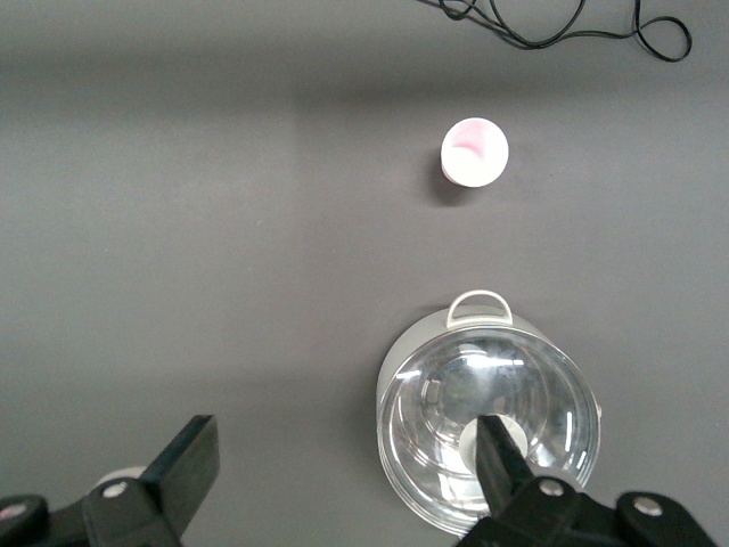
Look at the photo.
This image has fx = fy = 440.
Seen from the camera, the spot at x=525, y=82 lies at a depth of 57 centimeters.
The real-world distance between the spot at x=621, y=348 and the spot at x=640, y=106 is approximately 32 centimeters.
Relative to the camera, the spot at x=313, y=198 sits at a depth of 59 centimeters.
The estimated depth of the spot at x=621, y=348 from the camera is 59 centimeters.
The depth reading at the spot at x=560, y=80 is 57 centimeters.
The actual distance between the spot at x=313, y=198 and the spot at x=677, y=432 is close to 59 centimeters.
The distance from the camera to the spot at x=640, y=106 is 57 centimeters.
